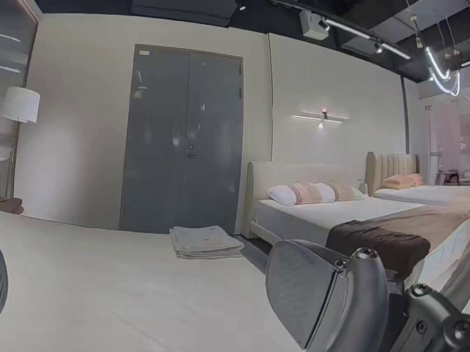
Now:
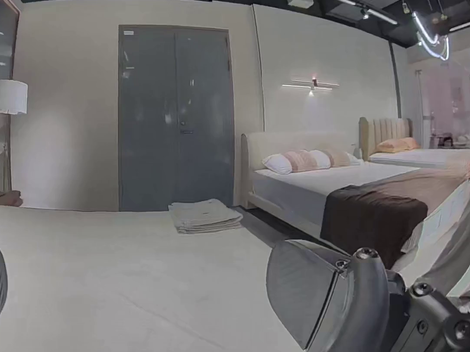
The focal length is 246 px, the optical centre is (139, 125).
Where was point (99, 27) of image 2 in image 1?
[115, 45]
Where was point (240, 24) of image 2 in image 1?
[255, 52]
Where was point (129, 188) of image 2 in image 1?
[131, 209]
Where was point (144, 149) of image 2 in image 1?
[149, 170]
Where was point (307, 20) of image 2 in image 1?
[321, 52]
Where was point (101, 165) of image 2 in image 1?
[105, 182]
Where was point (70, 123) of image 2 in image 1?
[78, 137]
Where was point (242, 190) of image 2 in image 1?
[245, 219]
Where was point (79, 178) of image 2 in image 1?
[82, 193]
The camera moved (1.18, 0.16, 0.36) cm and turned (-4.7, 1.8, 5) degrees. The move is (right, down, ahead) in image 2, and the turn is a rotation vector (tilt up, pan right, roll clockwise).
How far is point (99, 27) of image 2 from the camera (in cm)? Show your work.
Match in image 1: (115, 45)
Lens distortion: too large to triangulate
Estimated depth: about 295.2 cm
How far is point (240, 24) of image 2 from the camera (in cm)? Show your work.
Match in image 1: (255, 52)
Lens distortion: too large to triangulate
Estimated depth: about 303.4 cm
